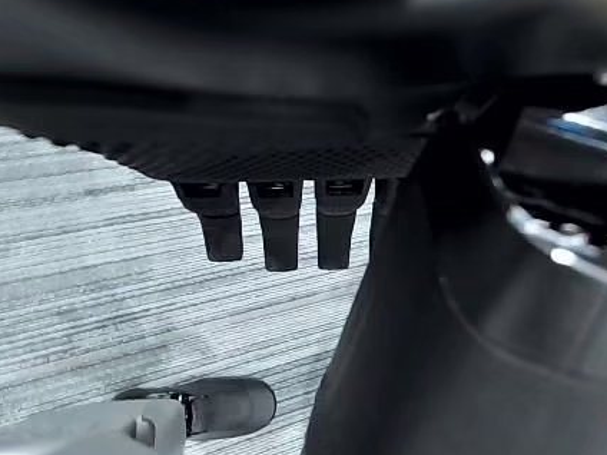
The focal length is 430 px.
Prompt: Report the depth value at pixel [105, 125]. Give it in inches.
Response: 2.6 inches

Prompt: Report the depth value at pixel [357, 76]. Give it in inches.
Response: 2.2 inches

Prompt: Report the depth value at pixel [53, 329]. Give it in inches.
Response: 21.9 inches

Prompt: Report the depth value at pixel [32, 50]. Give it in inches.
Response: 2.2 inches

